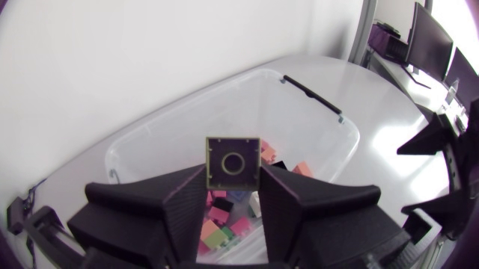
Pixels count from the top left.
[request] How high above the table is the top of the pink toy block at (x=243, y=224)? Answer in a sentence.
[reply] Its top is 1.3 inches up.
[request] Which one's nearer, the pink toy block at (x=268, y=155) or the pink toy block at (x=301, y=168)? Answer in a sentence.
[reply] The pink toy block at (x=301, y=168) is closer to the camera.
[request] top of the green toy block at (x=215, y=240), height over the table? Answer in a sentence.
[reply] Its top is 2.5 inches up.
